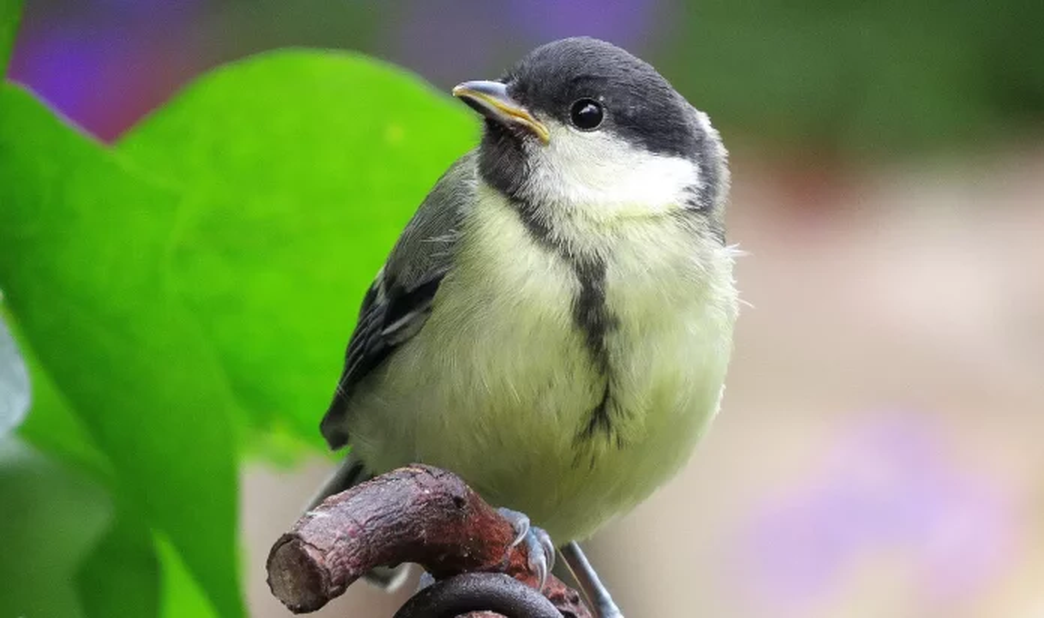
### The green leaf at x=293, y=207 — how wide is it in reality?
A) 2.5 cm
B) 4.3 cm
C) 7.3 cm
B

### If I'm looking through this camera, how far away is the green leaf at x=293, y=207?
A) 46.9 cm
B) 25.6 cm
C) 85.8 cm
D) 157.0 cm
B

